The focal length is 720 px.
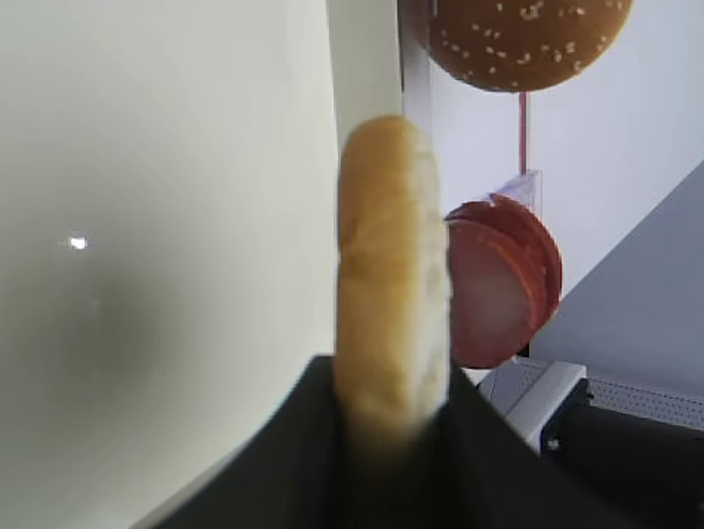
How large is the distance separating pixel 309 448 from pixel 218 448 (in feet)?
0.53

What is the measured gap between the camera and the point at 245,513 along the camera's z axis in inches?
2.89

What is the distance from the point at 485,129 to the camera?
0.38 m

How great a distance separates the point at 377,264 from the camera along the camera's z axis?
0.10 meters

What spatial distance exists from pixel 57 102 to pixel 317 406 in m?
0.12

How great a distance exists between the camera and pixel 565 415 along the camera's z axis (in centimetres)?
46.4

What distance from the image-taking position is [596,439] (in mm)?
445

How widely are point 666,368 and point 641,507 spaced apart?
4.538ft

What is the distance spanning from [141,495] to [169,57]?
125 mm

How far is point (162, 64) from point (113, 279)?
6.0cm

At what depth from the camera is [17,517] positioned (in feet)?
0.60

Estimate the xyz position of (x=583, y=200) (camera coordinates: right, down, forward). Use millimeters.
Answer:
(174, -48, 539)

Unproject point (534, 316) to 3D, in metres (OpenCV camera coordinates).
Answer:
(0.068, 0.019, 0.270)

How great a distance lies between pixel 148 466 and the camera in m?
0.22

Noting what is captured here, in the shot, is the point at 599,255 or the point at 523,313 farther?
the point at 599,255

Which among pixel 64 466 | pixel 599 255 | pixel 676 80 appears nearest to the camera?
pixel 64 466

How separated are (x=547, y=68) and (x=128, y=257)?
16.0 cm

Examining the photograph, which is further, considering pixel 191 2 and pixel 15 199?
pixel 191 2

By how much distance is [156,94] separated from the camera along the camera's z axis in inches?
7.86

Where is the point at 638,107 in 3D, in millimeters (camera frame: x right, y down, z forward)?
(255, -140, 637)

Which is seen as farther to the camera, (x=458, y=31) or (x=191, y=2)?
(x=458, y=31)

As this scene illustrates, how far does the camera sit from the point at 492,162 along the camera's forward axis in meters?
0.40

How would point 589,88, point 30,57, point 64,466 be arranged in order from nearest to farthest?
1. point 30,57
2. point 64,466
3. point 589,88
